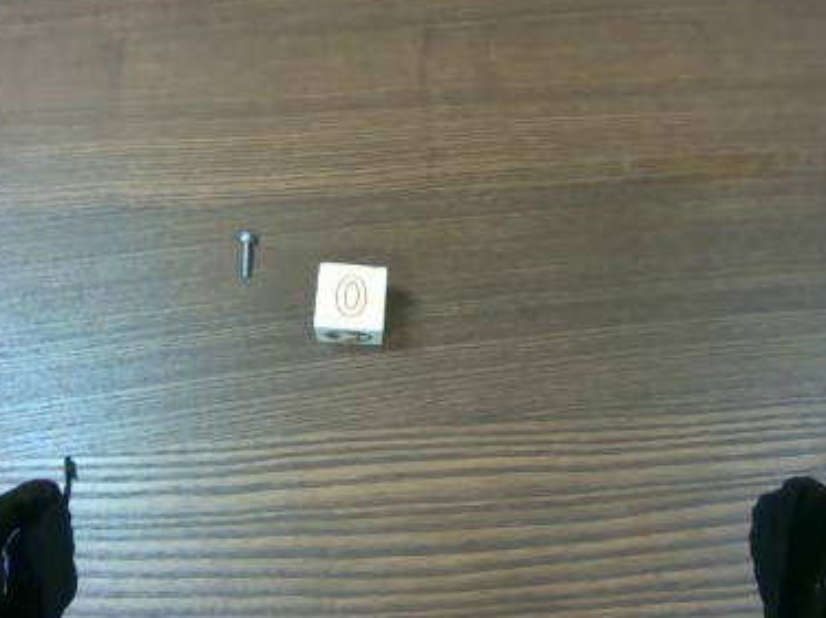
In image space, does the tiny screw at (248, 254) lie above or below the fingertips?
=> above
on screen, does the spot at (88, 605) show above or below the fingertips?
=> below
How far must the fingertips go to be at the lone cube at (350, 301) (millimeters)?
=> 225 millimetres
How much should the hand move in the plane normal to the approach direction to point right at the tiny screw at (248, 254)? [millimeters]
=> 87 millimetres left; 78 millimetres down
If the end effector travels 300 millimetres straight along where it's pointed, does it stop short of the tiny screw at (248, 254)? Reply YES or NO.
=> NO
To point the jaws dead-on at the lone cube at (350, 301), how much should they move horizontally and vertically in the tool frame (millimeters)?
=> 34 millimetres left; 82 millimetres down
